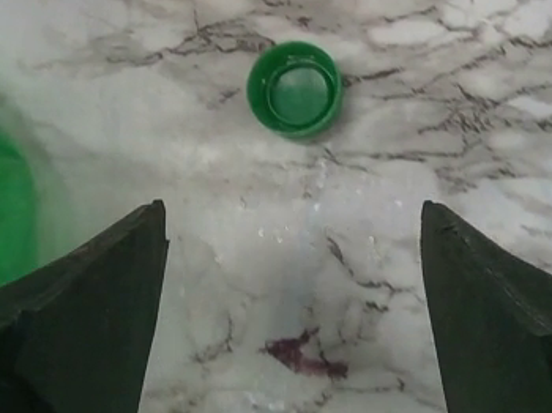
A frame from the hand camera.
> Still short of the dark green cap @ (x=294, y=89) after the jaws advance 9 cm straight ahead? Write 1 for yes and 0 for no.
0
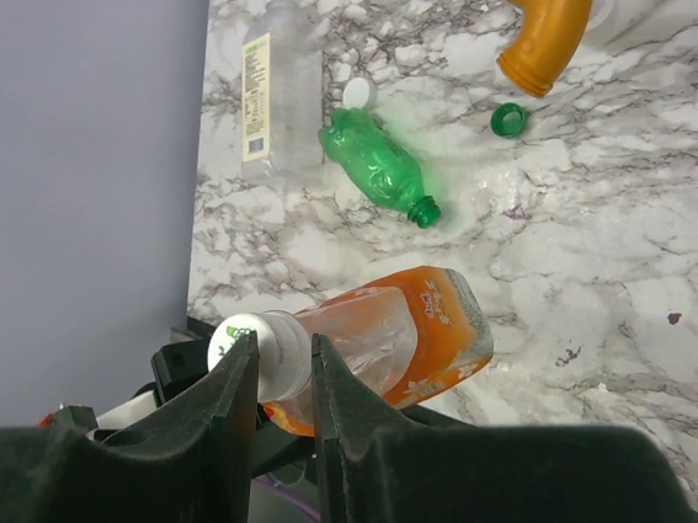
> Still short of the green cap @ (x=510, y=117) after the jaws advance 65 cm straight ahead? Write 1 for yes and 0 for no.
0
